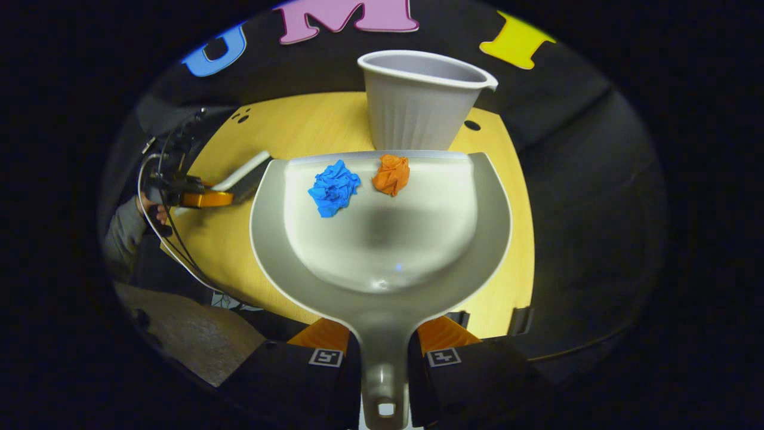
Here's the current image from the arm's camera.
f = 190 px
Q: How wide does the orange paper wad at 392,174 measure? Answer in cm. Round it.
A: about 3cm
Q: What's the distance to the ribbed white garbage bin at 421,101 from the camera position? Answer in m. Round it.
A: about 0.19m
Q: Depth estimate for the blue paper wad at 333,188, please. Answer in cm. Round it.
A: about 17cm
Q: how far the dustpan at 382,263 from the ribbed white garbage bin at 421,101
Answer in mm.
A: about 218mm
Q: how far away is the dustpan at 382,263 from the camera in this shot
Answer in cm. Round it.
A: about 15cm
